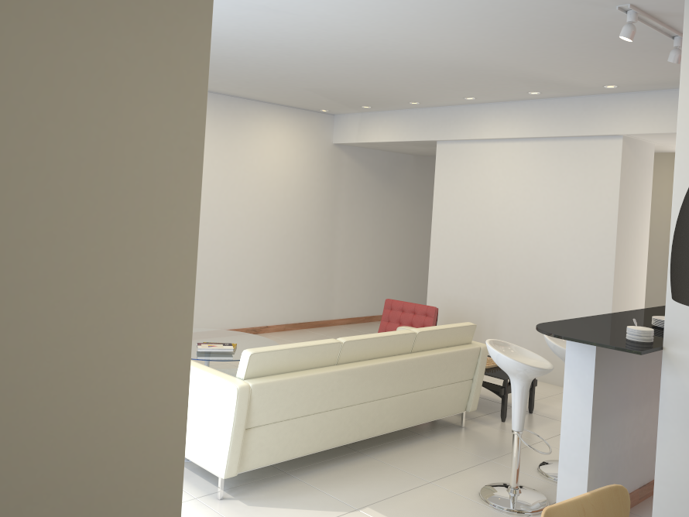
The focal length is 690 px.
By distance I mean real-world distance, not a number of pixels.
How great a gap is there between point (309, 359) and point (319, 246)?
5666mm

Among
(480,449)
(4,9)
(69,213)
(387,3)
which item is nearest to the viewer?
(4,9)

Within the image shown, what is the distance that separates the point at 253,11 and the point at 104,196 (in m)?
3.35

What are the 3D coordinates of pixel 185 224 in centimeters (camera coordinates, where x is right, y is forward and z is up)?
(-47, 205, 10)

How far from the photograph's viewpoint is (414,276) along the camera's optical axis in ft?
38.6

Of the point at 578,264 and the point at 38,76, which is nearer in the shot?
the point at 38,76

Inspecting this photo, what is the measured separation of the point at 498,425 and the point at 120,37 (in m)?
5.16

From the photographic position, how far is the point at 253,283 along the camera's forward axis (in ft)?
31.0

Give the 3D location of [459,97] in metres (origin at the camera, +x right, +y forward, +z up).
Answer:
(1.35, 7.92, 1.89)

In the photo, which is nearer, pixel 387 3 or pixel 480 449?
pixel 387 3

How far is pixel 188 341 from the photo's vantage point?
2104 millimetres

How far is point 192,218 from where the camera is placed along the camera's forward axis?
6.77 ft

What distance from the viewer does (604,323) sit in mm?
4340

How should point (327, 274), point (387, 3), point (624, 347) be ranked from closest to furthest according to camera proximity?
point (624, 347) < point (387, 3) < point (327, 274)

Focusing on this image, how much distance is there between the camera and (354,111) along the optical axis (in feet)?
31.5

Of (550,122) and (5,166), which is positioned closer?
(5,166)

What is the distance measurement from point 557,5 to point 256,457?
11.2 feet

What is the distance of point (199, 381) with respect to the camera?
14.6ft

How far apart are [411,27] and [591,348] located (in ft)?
8.49

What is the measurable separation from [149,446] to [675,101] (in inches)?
247

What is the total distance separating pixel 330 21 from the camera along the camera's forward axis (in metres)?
4.93

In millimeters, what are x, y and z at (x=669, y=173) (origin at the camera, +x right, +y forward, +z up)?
(4827, 10049, 1257)

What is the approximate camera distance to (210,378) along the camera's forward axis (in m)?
4.35
